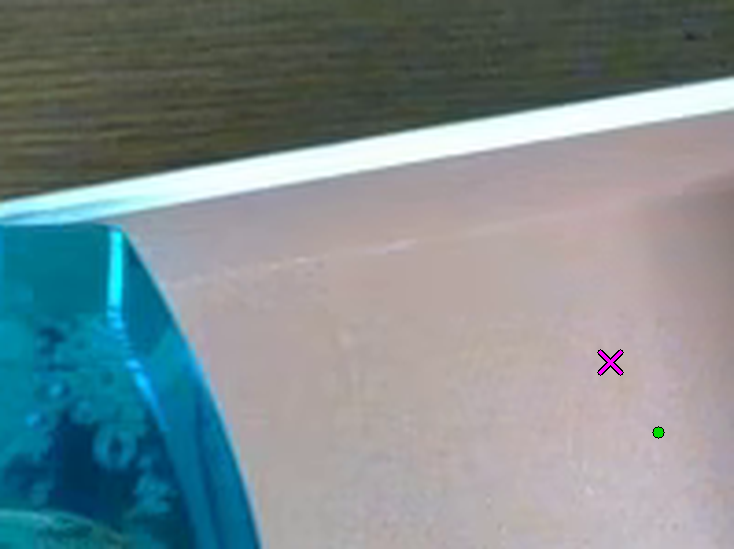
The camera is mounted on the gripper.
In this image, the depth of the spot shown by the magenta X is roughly 236 millimetres.
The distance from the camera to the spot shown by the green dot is 237 millimetres.
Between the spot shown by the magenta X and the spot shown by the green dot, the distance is 15 millimetres.
